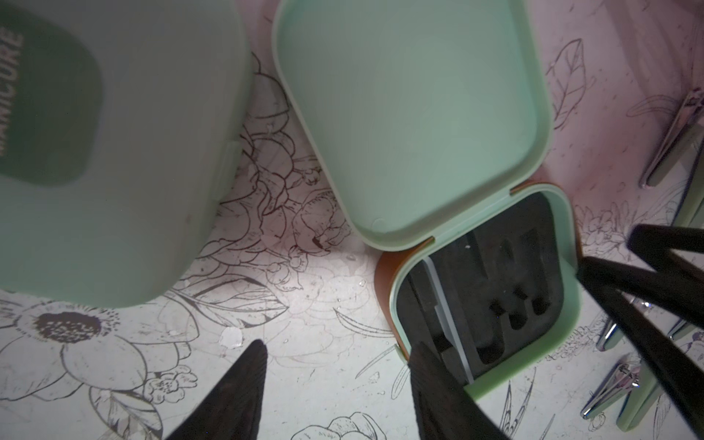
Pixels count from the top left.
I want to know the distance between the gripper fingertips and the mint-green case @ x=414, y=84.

Around 11.2 cm

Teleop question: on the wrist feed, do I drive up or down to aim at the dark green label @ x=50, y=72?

Up

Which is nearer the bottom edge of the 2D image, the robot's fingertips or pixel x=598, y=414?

Pixel x=598, y=414

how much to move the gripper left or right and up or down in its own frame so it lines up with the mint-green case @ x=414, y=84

Right by 3.3 cm / up by 8.7 cm

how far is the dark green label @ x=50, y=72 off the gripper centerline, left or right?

Left by 7.6 cm

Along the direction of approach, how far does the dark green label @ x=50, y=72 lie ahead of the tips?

Around 1.1 cm

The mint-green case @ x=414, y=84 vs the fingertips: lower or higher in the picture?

Higher

